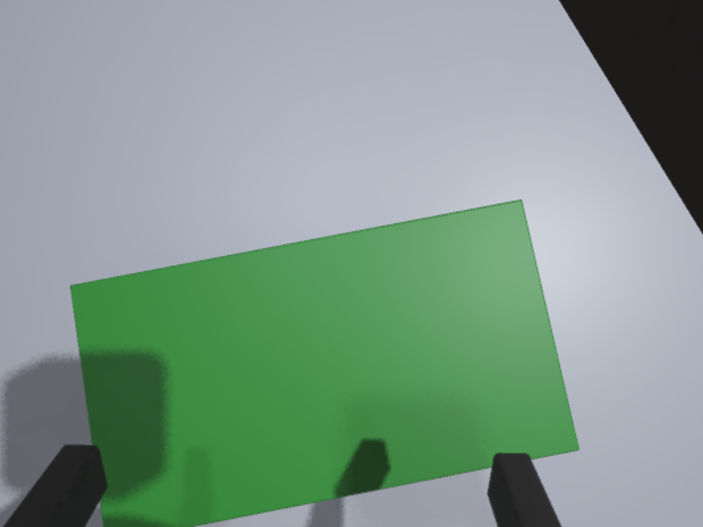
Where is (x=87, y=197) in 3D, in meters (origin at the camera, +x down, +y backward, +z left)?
(-0.028, -0.212, 0.112)

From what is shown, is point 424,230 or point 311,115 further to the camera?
point 311,115

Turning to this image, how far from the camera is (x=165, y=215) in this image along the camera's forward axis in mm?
211

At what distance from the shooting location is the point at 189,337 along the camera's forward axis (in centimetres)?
18.2

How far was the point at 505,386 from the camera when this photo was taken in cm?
17.9

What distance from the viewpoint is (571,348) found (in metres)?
0.204

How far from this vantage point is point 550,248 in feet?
0.685

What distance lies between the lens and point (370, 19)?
221mm

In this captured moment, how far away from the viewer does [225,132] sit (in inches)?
8.46

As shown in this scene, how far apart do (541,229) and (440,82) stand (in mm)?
76

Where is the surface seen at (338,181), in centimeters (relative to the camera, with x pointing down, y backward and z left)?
(-3.5, -21.2, 0.5)

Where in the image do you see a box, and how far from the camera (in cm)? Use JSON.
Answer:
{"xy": [319, 370], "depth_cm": 18.0}

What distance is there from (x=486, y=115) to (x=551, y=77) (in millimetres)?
33

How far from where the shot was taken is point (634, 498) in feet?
0.647

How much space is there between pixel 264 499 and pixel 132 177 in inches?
5.55

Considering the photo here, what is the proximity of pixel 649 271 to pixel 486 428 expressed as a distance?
0.099 meters
